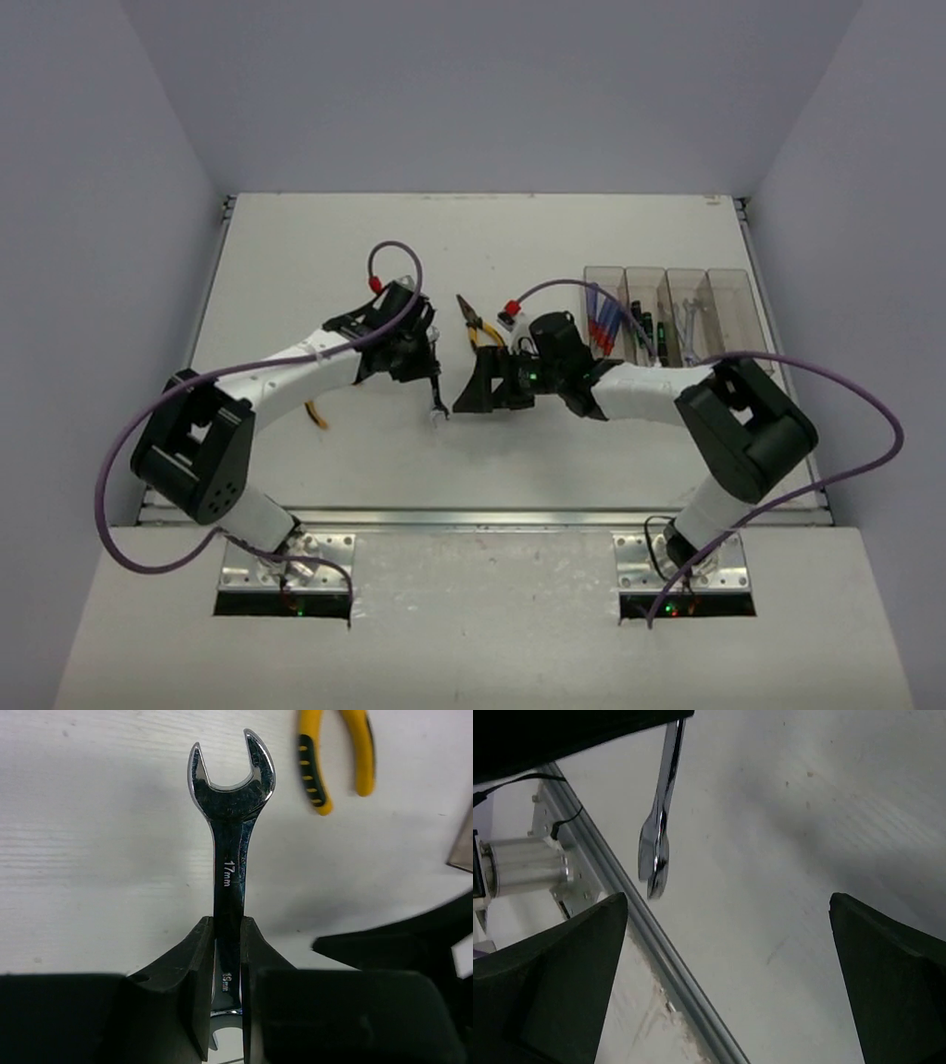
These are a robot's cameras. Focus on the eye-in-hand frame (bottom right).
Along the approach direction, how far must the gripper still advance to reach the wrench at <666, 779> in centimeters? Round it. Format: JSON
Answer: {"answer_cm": 6}
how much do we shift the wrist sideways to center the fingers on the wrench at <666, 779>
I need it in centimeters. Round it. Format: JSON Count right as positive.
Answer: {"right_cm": -3}
